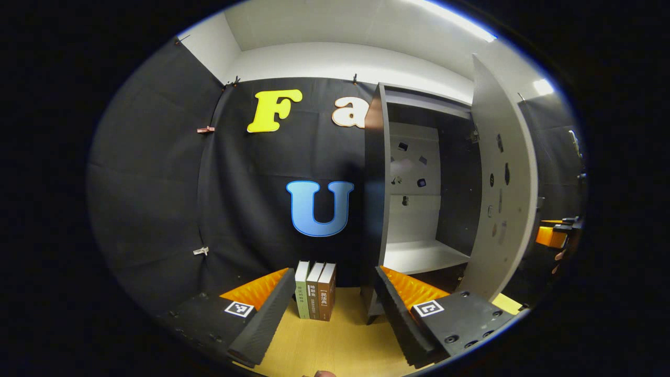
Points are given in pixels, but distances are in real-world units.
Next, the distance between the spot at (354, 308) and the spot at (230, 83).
approx. 1.653 metres
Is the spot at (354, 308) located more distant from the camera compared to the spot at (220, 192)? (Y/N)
N
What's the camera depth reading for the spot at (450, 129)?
approx. 0.574 metres
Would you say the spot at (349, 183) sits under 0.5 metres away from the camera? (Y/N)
N
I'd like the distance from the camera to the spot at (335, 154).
approx. 0.853 metres
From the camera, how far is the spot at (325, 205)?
approx. 0.849 metres
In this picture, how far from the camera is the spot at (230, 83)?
approx. 0.747 metres
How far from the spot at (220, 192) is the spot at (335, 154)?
approx. 0.659 metres
